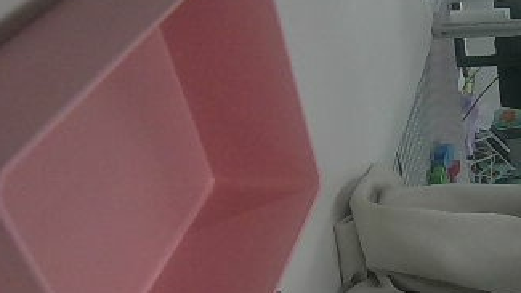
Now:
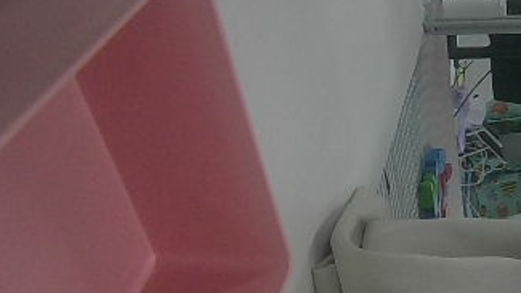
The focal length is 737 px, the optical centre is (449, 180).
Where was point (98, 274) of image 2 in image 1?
[175, 183]
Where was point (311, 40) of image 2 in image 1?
[332, 28]
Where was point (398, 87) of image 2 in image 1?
[408, 82]
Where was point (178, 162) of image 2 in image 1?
[235, 97]
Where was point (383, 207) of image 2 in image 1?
[396, 179]
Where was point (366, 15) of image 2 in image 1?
[379, 13]
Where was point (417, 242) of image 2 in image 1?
[425, 204]
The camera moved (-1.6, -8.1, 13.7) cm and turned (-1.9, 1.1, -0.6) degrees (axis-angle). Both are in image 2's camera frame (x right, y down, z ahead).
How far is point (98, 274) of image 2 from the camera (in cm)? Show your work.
Same point in image 1: (175, 183)
Lens distortion: small
Without the rotation = (175, 183) rotated by (1.9, -1.1, 0.6) degrees = (159, 156)
Disparity in y = 156 - 274 = -118 px
Pixels from centre = 156 - 180 = -24 px
Depth = (focal length · move down - pixels from centre · move ahead) / disparity = (737 · (-8.1) - (-24) · 13.7) / (-118) = (-5969.7 - (-328.8)) / (-118) = -5640.9 / (-118) = 47.8 cm
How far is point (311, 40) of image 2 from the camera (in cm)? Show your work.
Same point in image 1: (332, 28)
Lens distortion: small
Without the rotation = (332, 28) rotated by (1.9, -1.1, 0.6) degrees = (318, 0)
Disparity in y = 0 - 40 = -40 px
Pixels from centre = 0 - 180 = -180 px
Depth = (focal length · move down - pixels from centre · move ahead) / disparity = (737 · (-8.1) - (-180) · 13.7) / (-40) = (-5969.7 - (-2466)) / (-40) = -3503.7 / (-40) = 87.6 cm
